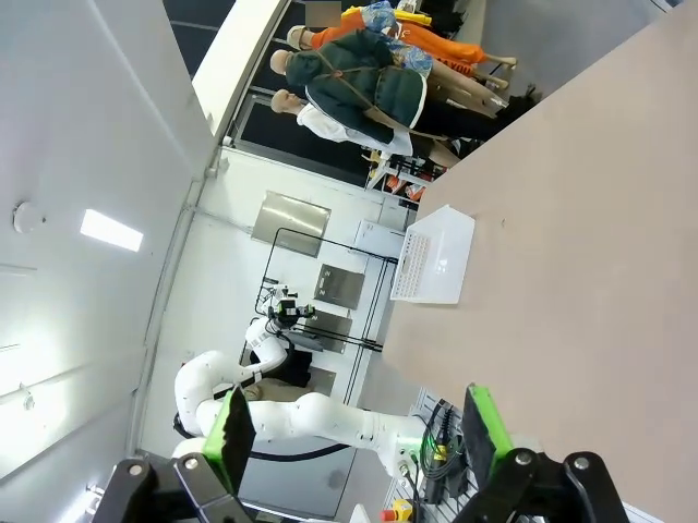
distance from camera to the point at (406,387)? Around 119.0 inches.
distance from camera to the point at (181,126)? Around 116.1 inches.
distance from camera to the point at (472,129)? Around 83.9 inches.
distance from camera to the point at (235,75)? Around 146.5 inches.
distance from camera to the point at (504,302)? Around 24.9 inches.
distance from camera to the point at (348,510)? Around 133.9 inches.
